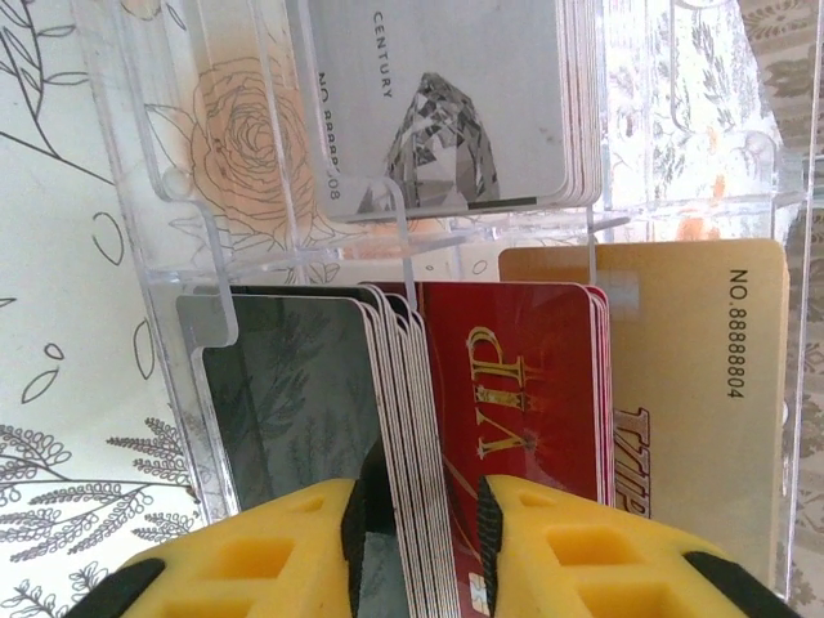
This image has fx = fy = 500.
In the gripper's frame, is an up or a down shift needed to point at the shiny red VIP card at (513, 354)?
up
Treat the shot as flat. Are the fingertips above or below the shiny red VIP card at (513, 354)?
below
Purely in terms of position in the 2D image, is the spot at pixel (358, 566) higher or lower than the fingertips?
lower
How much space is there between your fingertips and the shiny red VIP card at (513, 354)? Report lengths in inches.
1.3 inches
